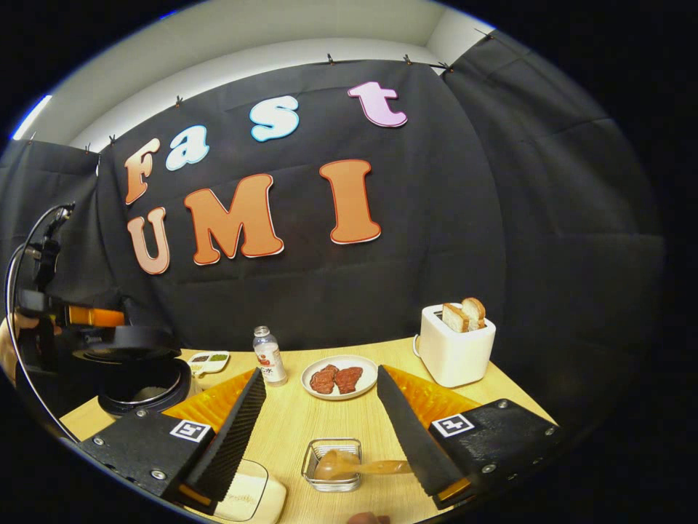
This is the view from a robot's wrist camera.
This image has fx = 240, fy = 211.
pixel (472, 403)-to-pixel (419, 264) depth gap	67 centimetres
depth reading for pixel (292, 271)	74 centimetres
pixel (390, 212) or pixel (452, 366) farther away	pixel (390, 212)
